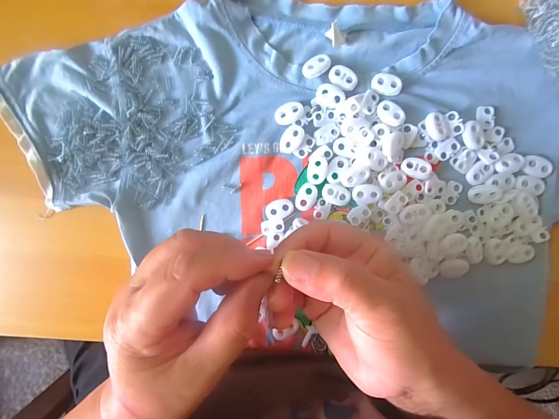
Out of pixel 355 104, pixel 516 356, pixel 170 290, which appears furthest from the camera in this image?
pixel 516 356

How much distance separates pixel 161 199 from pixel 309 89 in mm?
146

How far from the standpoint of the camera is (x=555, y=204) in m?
0.24

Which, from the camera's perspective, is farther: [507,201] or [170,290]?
[507,201]

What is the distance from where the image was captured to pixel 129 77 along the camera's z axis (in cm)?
23.8

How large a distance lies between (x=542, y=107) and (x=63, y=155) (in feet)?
1.22

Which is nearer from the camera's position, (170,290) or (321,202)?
(170,290)

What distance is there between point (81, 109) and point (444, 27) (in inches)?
11.06

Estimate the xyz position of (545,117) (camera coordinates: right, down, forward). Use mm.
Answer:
(204, -71, 238)

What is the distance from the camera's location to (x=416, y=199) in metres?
0.25

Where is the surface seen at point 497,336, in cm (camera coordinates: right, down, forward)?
(18.0, 10.5, 25.5)

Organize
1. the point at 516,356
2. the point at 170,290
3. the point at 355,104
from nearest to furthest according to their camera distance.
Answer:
the point at 170,290 → the point at 355,104 → the point at 516,356

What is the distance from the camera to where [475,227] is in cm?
24.8

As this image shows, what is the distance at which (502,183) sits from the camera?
240 mm

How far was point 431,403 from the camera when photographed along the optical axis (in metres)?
0.17

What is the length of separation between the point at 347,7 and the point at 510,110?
0.488 feet

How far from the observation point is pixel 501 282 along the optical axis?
0.815 ft

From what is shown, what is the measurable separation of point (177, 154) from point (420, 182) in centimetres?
19.3

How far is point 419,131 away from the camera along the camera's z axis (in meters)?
0.24

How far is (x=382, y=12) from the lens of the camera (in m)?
0.24

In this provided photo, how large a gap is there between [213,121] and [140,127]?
0.06 meters

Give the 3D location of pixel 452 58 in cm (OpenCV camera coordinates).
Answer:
(13.1, -11.4, 23.4)
